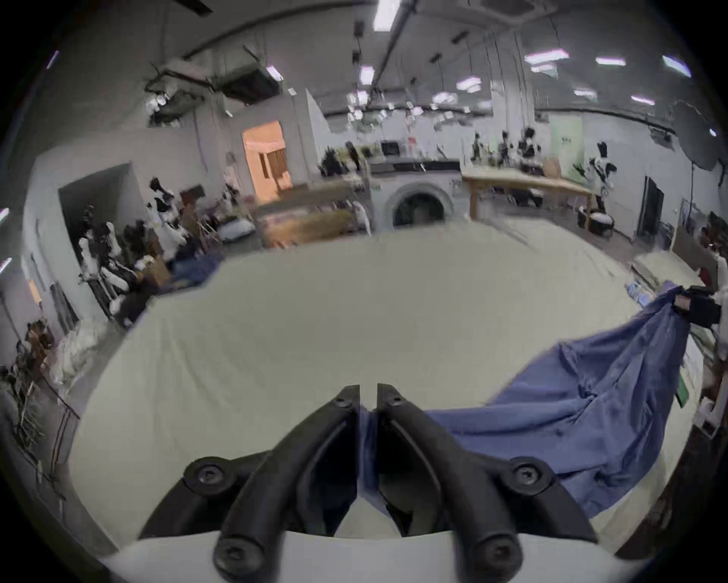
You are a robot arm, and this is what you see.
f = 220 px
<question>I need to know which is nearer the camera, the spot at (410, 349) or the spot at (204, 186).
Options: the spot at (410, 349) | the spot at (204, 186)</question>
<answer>the spot at (410, 349)</answer>
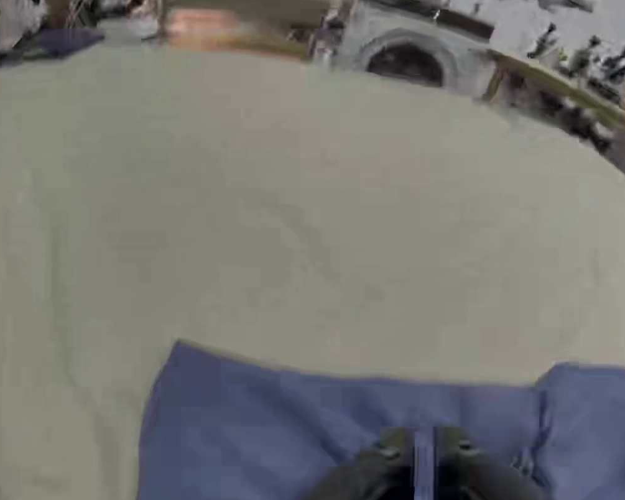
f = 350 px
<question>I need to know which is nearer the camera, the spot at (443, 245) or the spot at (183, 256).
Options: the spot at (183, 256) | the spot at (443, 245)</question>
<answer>the spot at (183, 256)</answer>
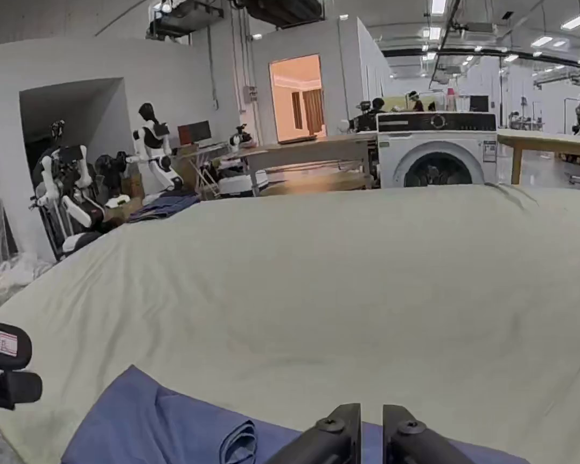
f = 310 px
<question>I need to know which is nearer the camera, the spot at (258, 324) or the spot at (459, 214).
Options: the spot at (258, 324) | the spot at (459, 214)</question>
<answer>the spot at (258, 324)</answer>
